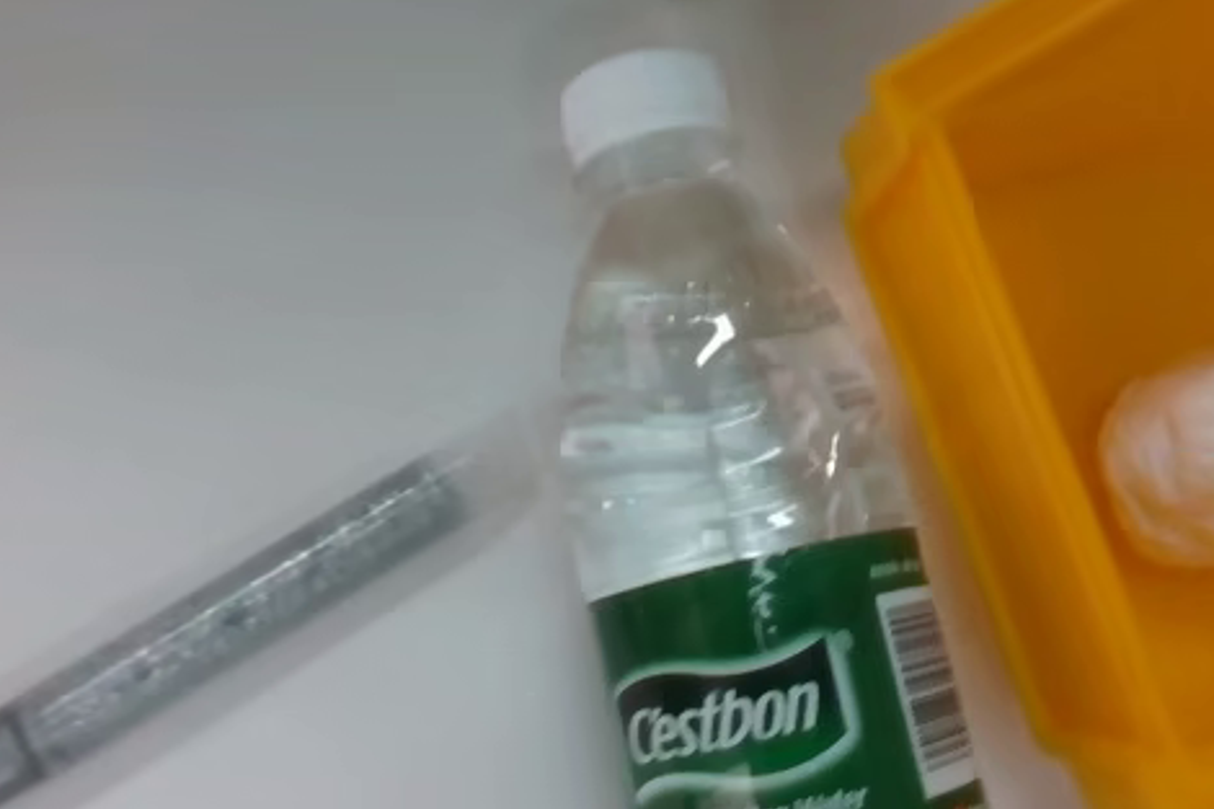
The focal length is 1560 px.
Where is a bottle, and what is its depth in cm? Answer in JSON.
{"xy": [727, 461], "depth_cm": 25.6}
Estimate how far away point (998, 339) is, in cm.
26.8
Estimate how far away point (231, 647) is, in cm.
27.6
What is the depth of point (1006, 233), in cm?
34.5
